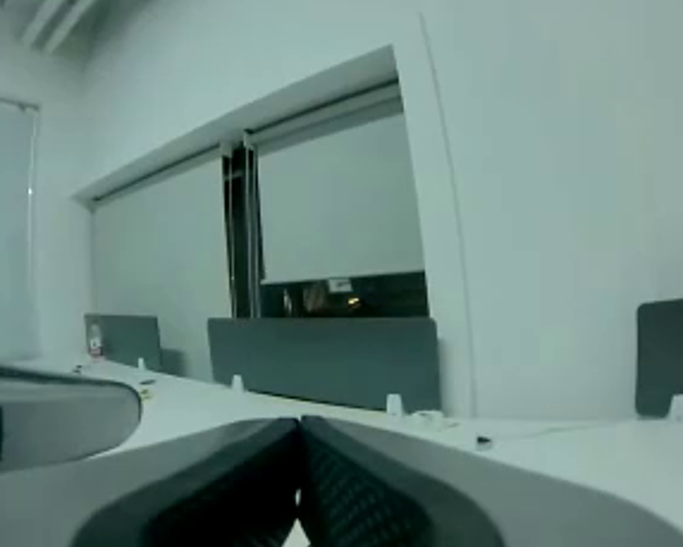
> Can you tell me which is farther away, point x=151, y=127 or point x=342, y=108?
Point x=151, y=127
> What distance is point x=158, y=111 from the camera at?
Around 145 cm
> How far is point x=65, y=213 from me, looking through this camera?
Around 186 cm
> Which of point x=493, y=5 and point x=46, y=213 is at the greater distance from the camera?
Point x=46, y=213
> Determine whether point x=94, y=84 is located at a distance greater than 400 cm from the camera.
No
> So how far is point x=94, y=84 from point x=151, y=127?
Around 90 cm
